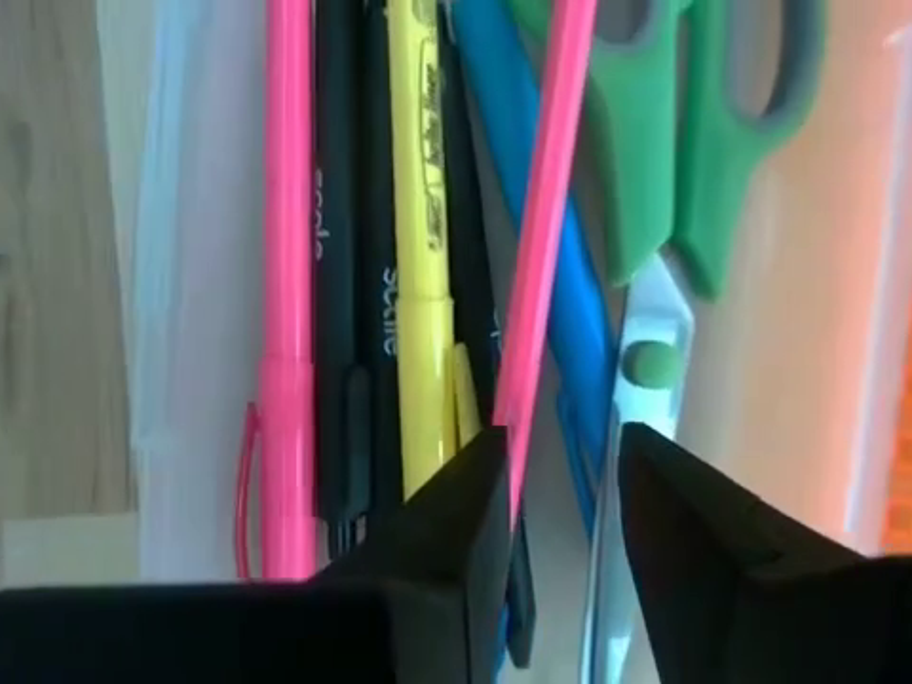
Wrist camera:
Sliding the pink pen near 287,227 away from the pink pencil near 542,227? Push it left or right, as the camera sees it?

left

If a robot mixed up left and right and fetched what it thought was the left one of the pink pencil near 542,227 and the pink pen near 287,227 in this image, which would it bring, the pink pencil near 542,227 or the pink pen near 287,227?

the pink pencil

